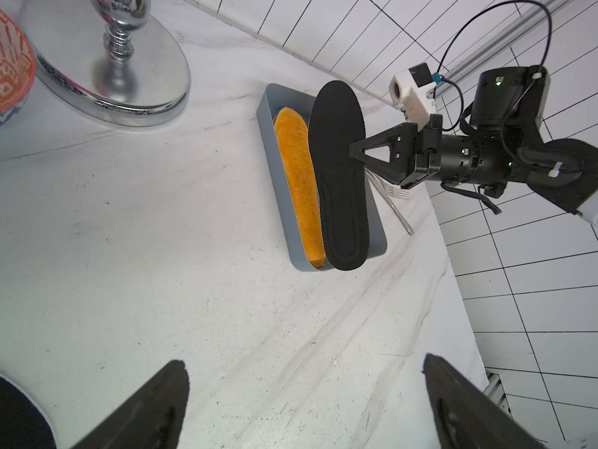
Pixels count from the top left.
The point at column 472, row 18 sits 56cm from the camera.
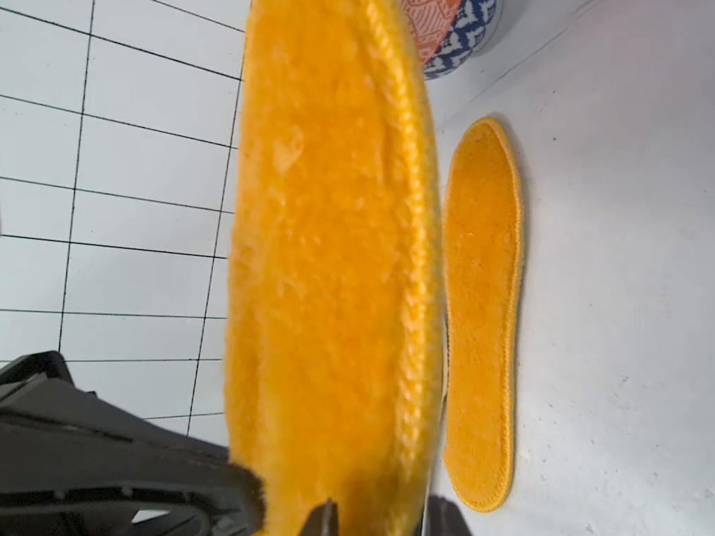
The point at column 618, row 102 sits 24cm from the camera.
